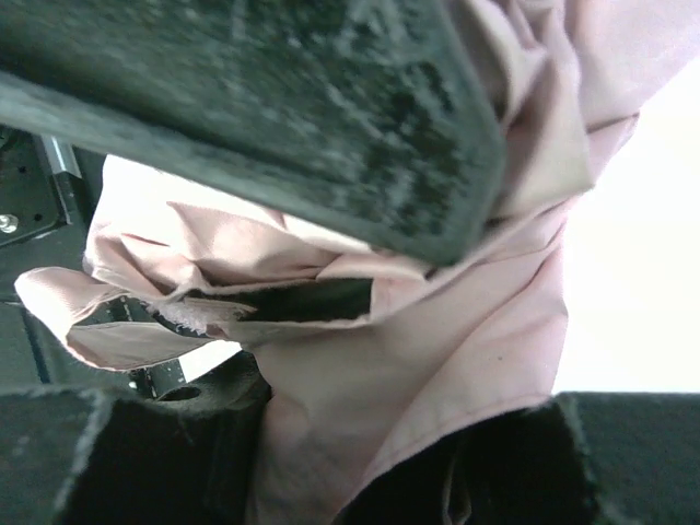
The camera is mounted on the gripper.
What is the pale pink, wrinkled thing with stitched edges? A piece of fabric, possibly a garment
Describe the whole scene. A close-up view shows pale pink, creased fabric bunched up among dark gripper parts, with a scuffed dark piece crossing the top. The fabric has a loop sticking out to the left and a frayed patch beside it. Dark equipment with a shiny screw is visible at the left, and the right side is a bright white area.
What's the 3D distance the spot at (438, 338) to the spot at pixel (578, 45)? 5.2 centimeters
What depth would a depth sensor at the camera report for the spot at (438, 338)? 7.5 centimeters
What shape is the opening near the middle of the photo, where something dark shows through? A long, narrow slit
